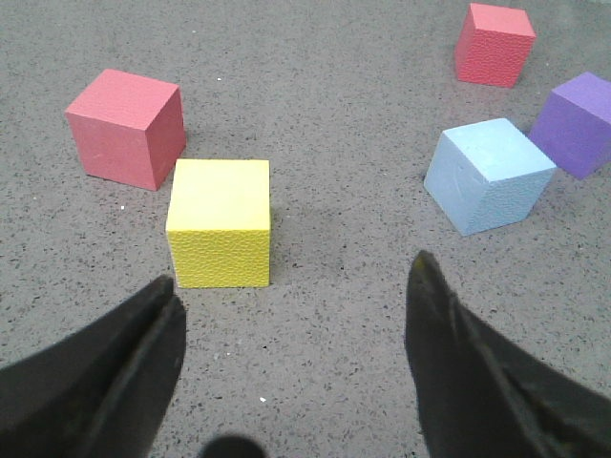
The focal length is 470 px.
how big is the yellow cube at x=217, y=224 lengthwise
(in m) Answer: 0.083
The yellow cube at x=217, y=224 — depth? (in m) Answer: 0.272
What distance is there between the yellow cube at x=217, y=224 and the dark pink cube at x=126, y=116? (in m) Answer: 0.122
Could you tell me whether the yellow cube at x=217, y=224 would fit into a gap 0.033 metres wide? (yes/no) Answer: no
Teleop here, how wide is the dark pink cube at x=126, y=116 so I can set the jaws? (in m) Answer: 0.094
